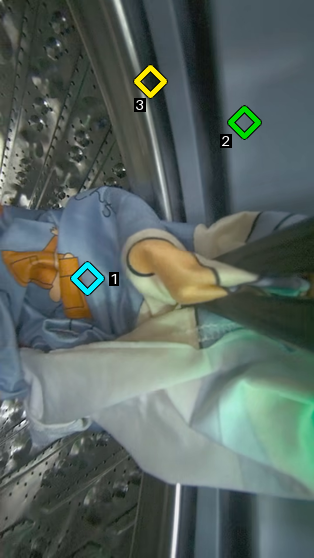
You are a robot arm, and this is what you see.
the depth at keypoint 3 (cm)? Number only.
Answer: 8.8
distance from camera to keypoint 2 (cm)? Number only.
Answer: 8.7
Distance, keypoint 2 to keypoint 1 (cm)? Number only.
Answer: 12.1
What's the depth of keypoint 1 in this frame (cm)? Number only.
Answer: 14.7
